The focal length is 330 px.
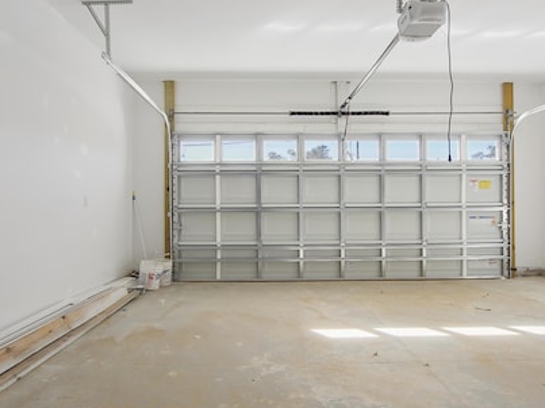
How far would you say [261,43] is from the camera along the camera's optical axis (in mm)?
4237

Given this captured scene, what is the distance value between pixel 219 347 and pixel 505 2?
430 cm

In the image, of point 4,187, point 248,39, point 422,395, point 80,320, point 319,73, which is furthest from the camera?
point 319,73

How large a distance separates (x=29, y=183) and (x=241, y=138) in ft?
10.6

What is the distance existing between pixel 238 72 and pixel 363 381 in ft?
14.9

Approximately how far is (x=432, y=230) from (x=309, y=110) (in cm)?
292

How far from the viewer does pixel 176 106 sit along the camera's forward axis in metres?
5.60

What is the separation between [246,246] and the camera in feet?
18.1

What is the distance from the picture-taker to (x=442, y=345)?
2.88 m

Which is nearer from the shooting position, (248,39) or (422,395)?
(422,395)

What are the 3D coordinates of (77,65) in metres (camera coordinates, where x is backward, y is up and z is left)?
(-3.89, 1.60, 2.25)

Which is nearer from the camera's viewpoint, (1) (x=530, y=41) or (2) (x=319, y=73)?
(1) (x=530, y=41)

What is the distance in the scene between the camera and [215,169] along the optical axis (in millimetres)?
5564

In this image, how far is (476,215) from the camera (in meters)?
5.70

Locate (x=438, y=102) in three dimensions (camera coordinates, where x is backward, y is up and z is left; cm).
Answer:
(-568, 174, -283)

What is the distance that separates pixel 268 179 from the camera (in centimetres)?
560

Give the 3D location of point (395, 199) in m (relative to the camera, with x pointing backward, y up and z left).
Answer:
(-5.65, 0.08, -2.09)

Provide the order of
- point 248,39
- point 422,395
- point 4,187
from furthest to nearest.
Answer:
point 248,39 > point 4,187 > point 422,395

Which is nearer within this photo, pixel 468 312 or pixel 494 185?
pixel 468 312

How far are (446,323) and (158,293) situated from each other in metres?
3.63

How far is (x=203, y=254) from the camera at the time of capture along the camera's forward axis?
5.56m

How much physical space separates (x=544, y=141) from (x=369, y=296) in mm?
4221

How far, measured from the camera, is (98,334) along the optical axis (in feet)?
10.4
